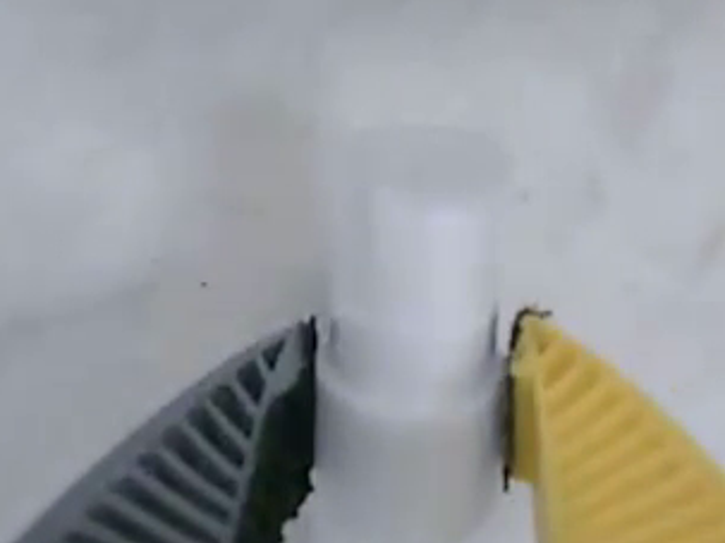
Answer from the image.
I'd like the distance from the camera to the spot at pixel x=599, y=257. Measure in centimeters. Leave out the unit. 17
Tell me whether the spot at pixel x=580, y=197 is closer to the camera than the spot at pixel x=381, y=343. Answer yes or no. no
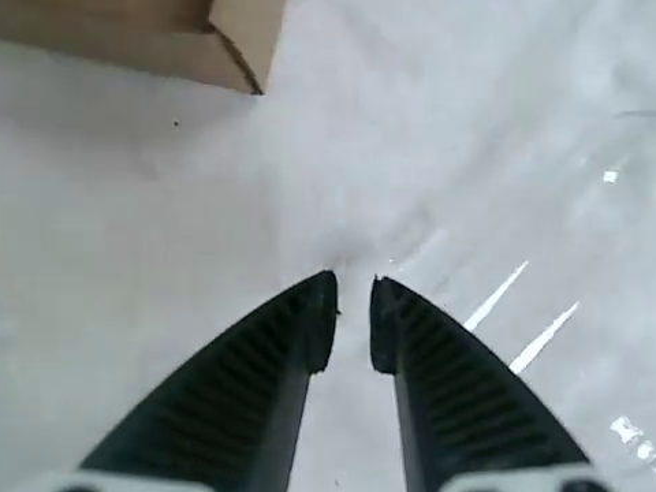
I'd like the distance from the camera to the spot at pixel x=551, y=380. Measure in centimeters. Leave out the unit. 18
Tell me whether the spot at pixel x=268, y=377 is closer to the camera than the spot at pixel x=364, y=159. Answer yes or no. yes
